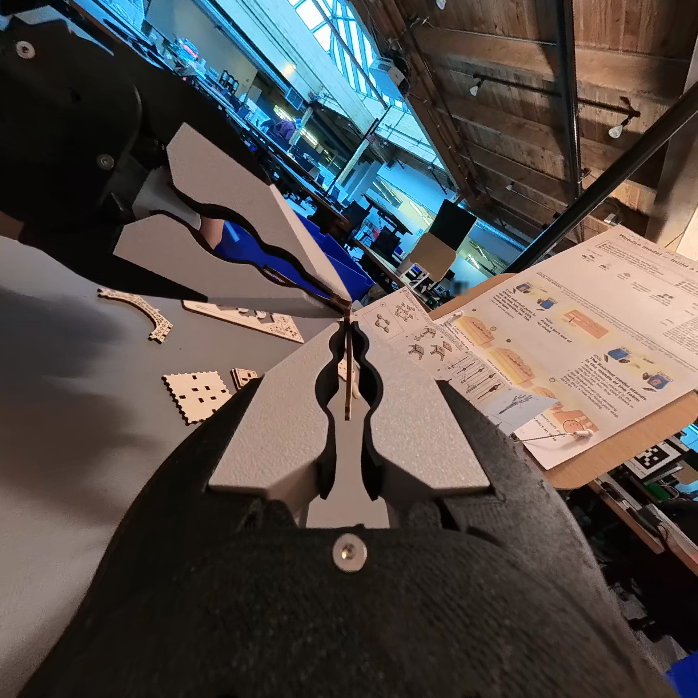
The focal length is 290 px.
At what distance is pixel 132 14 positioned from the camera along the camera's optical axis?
385.7 cm

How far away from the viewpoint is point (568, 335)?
0.454 m

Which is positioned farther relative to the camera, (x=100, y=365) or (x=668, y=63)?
(x=668, y=63)

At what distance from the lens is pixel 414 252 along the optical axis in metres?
2.172

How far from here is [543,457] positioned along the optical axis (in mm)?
365

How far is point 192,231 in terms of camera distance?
12.9cm

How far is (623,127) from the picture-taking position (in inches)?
129.44

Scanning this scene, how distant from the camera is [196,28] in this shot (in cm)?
467.9

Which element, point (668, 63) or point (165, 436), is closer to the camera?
point (165, 436)

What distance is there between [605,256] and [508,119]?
5567 millimetres

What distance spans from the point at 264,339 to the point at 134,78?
0.268 metres

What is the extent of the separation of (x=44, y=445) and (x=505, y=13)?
5.098 meters

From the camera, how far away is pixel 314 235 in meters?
0.695

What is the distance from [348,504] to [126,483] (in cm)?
16.6

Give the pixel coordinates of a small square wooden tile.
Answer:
[243, 376]

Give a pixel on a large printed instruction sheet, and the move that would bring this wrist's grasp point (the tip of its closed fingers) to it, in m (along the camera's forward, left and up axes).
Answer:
(589, 340), offset (0.288, -0.362, -0.001)

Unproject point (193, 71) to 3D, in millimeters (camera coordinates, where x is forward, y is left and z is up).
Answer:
(4407, 2339, 4172)

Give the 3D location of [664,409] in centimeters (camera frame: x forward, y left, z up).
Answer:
(36.4, -39.3, -7.5)

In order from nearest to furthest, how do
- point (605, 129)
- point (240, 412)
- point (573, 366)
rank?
point (240, 412) → point (573, 366) → point (605, 129)
